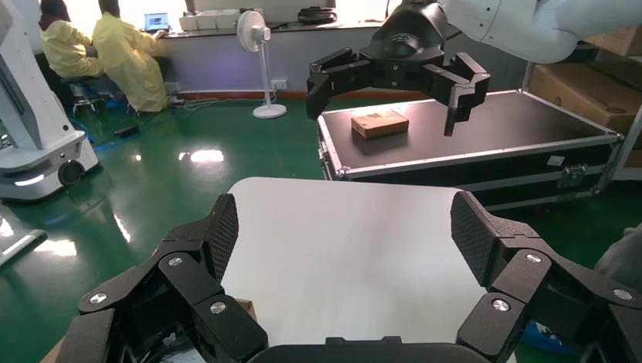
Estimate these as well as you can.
I'm trying to figure out if the bare tabletop seen at column 341, row 252 or the spot at pixel column 40, row 115 is closer to the camera. Which?
bare tabletop seen at column 341, row 252
What is the range offset of the spot at pixel column 217, row 81 behind the spot at pixel column 73, row 151? Report lengths in m.
1.25
Along the viewing direction, how far away is the spot at pixel column 55, row 177? Report lengths in m.
2.15
The spot at pixel column 143, row 176 — depth? Report lengths in m.
2.34
Is it the spot at pixel column 51, row 159 or the spot at pixel column 109, row 147 that's closer to the camera?
spot at pixel column 51, row 159
